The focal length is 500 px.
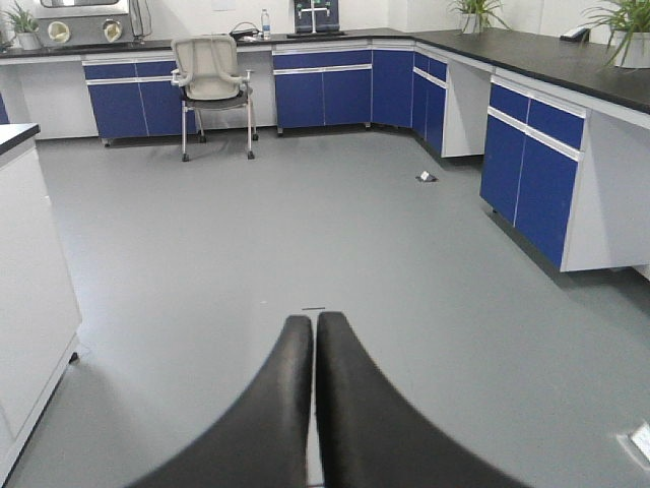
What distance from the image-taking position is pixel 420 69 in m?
3.518

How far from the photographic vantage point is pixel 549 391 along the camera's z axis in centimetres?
143.8

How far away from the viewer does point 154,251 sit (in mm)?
2385

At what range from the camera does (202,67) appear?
134.67 inches

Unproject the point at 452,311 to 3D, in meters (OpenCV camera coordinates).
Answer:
(0.506, 0.327, 1.808)

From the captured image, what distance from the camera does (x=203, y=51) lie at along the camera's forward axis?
335.2 centimetres

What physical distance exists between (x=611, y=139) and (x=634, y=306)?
599mm

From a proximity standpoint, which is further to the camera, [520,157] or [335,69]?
[335,69]

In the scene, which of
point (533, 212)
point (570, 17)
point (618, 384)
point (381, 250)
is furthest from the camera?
point (570, 17)

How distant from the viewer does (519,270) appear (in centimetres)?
203.7

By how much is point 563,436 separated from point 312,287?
39.67 inches

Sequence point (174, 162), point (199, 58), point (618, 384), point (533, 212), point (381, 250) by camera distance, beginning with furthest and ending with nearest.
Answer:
point (174, 162), point (199, 58), point (381, 250), point (533, 212), point (618, 384)

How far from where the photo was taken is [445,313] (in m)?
1.804

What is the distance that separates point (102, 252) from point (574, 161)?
2043 millimetres

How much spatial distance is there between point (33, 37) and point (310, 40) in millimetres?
2148

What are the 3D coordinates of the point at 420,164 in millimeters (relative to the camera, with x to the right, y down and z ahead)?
(722, -375, 3322)

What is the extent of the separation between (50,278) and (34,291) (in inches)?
3.77

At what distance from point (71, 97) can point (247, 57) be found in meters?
1.492

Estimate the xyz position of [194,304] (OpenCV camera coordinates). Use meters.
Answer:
(-0.454, 0.324, 1.946)

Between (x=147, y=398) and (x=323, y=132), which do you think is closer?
(x=147, y=398)

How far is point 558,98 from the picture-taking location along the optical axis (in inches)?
69.65

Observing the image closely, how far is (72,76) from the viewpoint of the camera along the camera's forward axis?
13.493ft

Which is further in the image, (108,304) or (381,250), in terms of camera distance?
(381,250)
